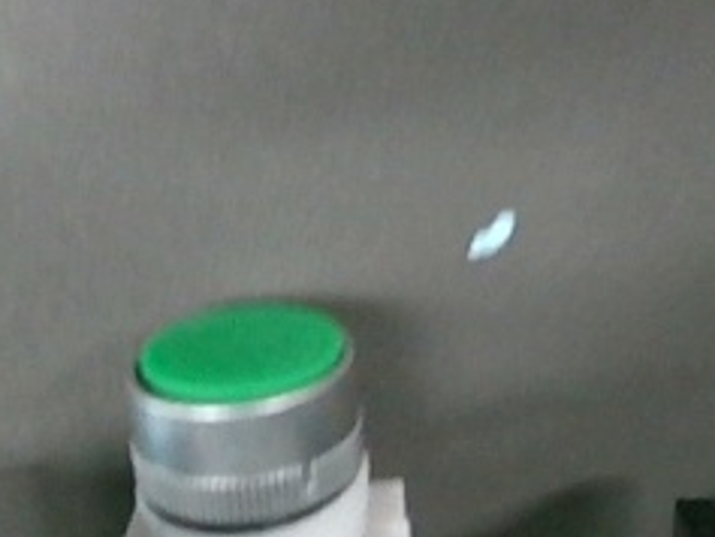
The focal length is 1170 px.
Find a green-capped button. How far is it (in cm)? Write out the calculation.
Location: (245, 351)
Edge pixels: (137, 367), (349, 340)
Size in pixels = √((349 - 137)² + (367 - 340)²) = 214 px
True size ≈ 2.5 cm
Distance = focal length × true size / size in pixels = 1170 × 2.5 / 214 = 13.7 cm
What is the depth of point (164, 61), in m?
0.142
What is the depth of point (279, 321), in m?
0.146
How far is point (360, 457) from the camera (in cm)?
14.0
